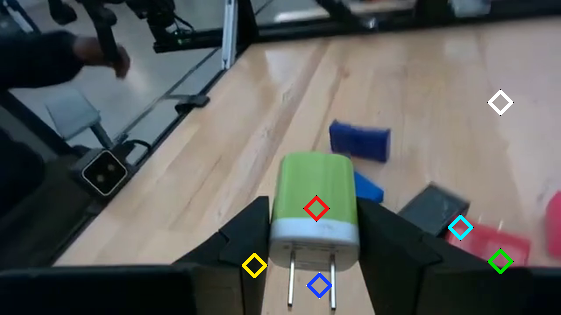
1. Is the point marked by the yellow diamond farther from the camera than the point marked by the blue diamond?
Nope.
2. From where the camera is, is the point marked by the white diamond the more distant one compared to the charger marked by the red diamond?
Yep.
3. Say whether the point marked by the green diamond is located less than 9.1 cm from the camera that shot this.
Nope.
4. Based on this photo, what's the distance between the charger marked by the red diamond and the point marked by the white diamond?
It comes to 34.3 cm.
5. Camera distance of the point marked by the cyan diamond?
That's 19.8 cm.
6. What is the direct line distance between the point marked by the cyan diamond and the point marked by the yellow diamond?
18.5 cm or so.
